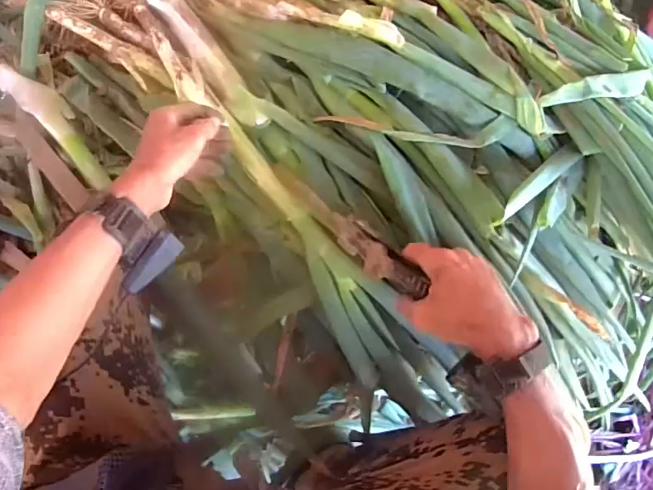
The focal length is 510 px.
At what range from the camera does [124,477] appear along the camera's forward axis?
39.2 centimetres

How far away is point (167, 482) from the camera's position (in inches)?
17.77

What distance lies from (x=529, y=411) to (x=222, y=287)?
1.278 ft

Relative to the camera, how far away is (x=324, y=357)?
615mm

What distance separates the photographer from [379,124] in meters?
0.56

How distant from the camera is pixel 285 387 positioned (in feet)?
1.97

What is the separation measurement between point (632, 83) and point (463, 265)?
352 mm

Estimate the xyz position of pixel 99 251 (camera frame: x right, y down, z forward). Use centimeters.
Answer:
(-18.5, 0.8, 38.9)

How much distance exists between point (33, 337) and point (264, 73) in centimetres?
41.2

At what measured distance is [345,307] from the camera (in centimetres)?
57.2

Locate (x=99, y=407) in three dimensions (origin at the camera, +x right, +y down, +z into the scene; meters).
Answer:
(-0.227, 0.176, 0.474)

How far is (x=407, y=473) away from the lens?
0.48 metres

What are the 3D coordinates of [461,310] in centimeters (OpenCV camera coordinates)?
(12.0, 6.0, 44.0)

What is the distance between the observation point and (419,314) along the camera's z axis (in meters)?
0.46

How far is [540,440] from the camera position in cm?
39.1

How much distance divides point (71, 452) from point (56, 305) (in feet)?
0.71
